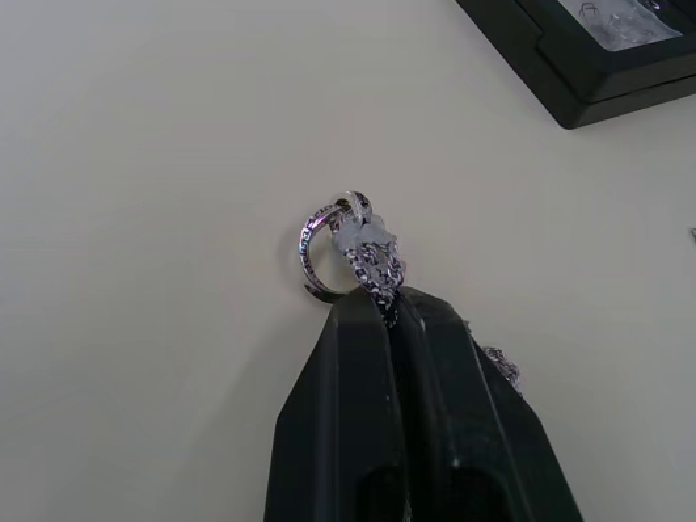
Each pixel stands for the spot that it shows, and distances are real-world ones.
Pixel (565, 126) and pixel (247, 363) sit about 0.110 meters from each other.
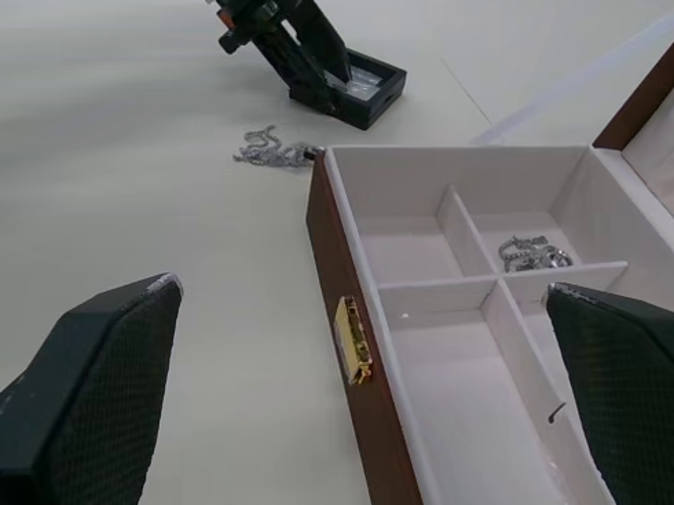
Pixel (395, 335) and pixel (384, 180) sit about 0.088 meters from each other.
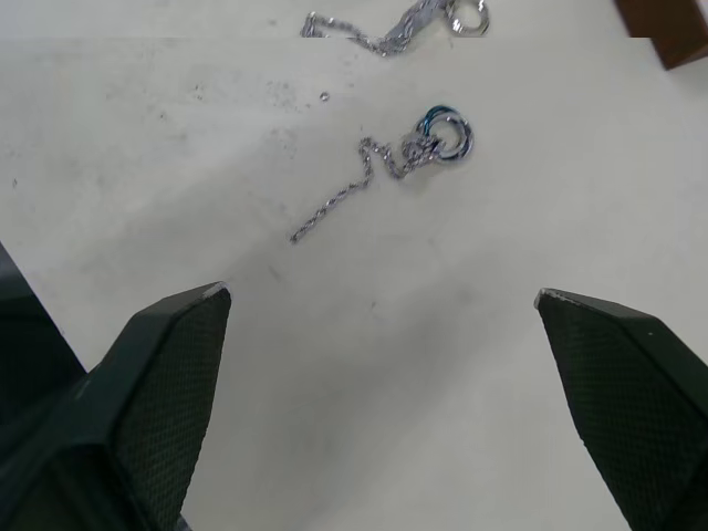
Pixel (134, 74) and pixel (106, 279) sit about 0.075 meters from each other.
